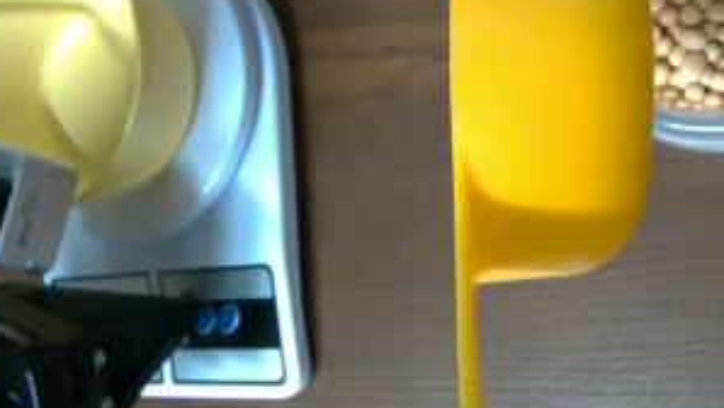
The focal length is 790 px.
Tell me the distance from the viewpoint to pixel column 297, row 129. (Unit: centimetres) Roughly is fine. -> 38
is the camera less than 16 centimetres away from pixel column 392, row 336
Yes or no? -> No
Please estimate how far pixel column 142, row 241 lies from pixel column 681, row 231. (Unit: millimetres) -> 251
